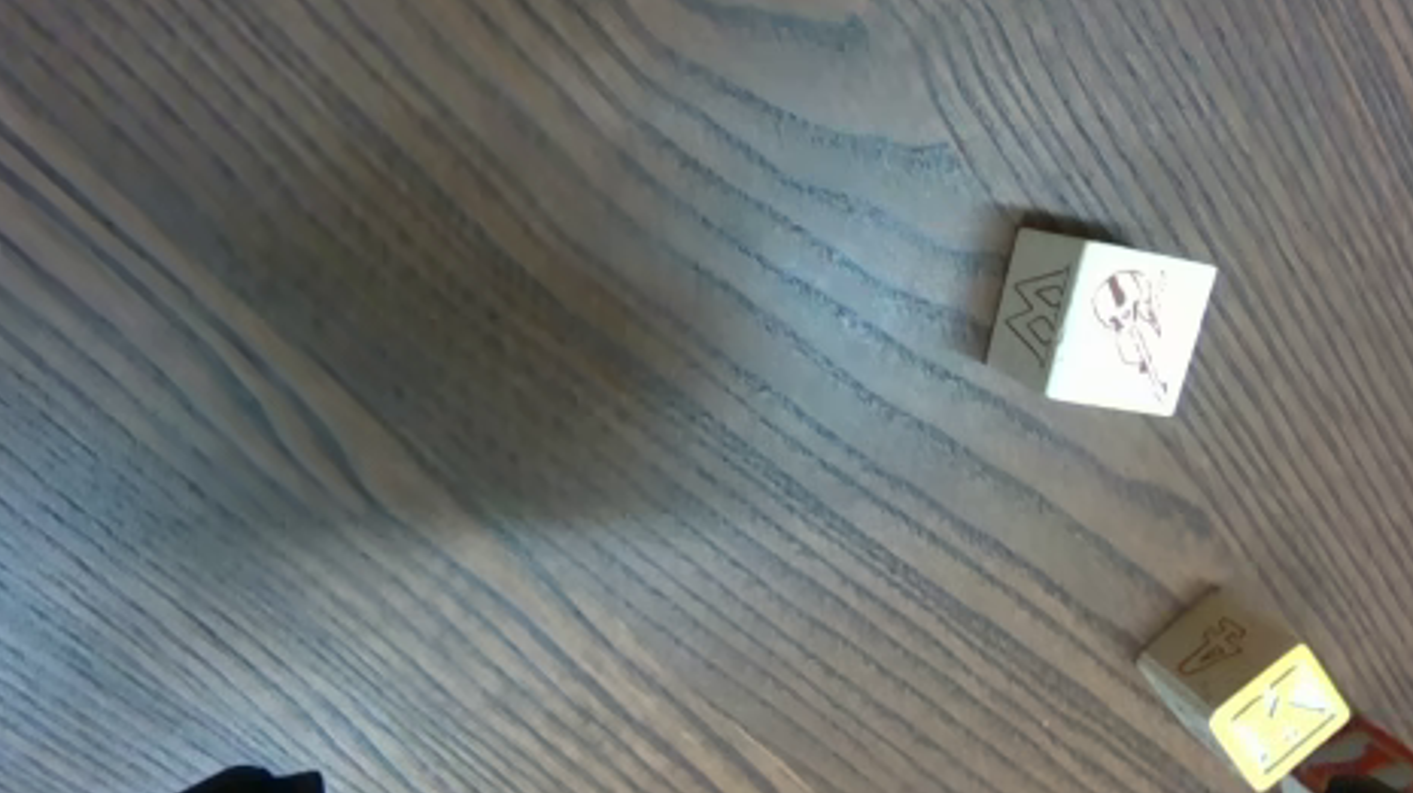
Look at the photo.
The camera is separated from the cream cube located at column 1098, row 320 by 19cm.
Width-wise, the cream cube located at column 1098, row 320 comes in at 4cm.
